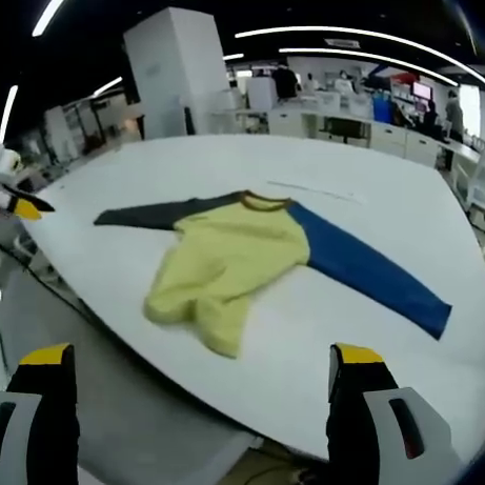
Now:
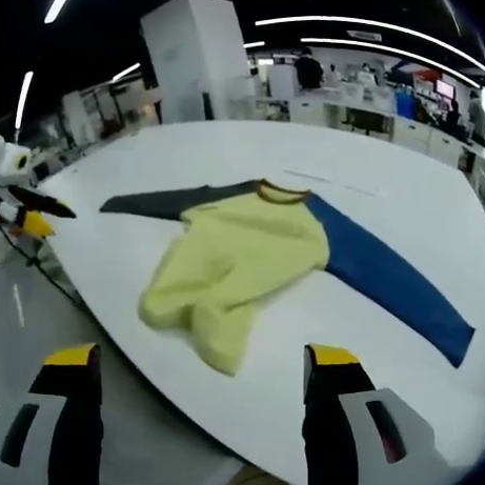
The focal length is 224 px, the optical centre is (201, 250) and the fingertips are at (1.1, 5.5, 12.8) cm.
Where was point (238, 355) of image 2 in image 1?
[237, 340]
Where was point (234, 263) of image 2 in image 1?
[226, 265]
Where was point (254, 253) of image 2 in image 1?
[242, 254]
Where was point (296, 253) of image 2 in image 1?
[279, 252]
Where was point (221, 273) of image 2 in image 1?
[215, 273]
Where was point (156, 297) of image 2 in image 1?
[159, 296]
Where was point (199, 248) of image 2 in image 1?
[193, 254]
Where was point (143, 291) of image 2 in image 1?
[147, 293]
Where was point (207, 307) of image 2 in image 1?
[208, 301]
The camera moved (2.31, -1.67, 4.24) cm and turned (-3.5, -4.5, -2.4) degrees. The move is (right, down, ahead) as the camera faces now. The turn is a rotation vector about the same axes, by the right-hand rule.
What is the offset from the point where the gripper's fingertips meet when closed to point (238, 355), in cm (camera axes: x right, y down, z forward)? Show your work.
Match in image 1: (237, 340)
Lens distortion: noticeable, but triangulation still works here
Without the rotation = (237, 340) rotated by (3.5, 4.5, 2.4) degrees = (251, 327)
Disparity in y = 327 - 355 = -28 px
Pixels from centre = 327 - 250 = 77 px
Depth = (focal length · move down - pixels from centre · move ahead) / disparity = (224 · (-1.67) - 77 · 4.24) / (-28) = (-374.08 - 326.48) / (-28) = -700.56 / (-28) = 25.0 cm
Right of the camera ≈ 4.6 cm
Down from the camera ≈ 12.9 cm
From the fingertips = (right, down, depth) - fingertips = (4.6, 12.9, 25.0) - (1.1, 5.5, 12.8) = (3.5, 7.4, 12.2) cm
Between the fingers? no
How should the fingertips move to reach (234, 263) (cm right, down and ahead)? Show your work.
Match in image 1: (226, 265)
Lens distortion: small
Without the rotation = (226, 265) rotated by (3.5, 4.5, 2.4) degrees = (244, 253)
Disparity in x = 244 - 234 = 10 px
Pixels from centre = 244 - 201 = 43 px
Depth = (focal length · move right - pixels from centre · move ahead) / disparity = (224 · 2.31 - 43 · 4.24) / 10 = (517.44 - 182.32) / 10 = 335.12 / 10 = 33.5 cm
Right of the camera = (x - centre x) · depth / focal length = (234 - 201) · 33.5 / 224 = 4.9 cm
Down from the camera = (y - centre y) · depth / focal length = (263 - 250) · 33.5 / 224 = 1.9 cm
From the fingertips = (right, down, depth) - fingertips = (4.9, 1.9, 33.5) - (1.1, 5.5, 12.8) = (3.8, -3.6, 20.7) cm
Between the fingers? no
